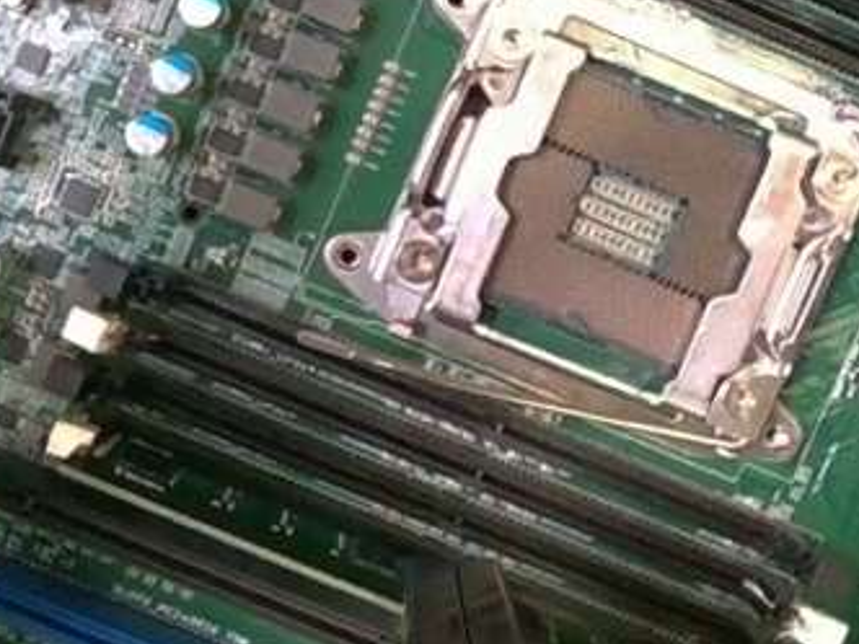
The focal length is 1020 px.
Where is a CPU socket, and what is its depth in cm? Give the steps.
Pixel: (619, 231)
Endpoints: (426, 135), (818, 303)
Span in pixels = √((818 - 426)² + (303 - 135)²) = 426 px
Real span ≈ 8.5 cm
Distance from the camera = focal length · real span / span in pixels = 1020 · 8.5 / 426 = 20.4 cm
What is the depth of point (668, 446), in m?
0.207
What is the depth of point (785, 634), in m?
0.196
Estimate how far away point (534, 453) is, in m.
0.204
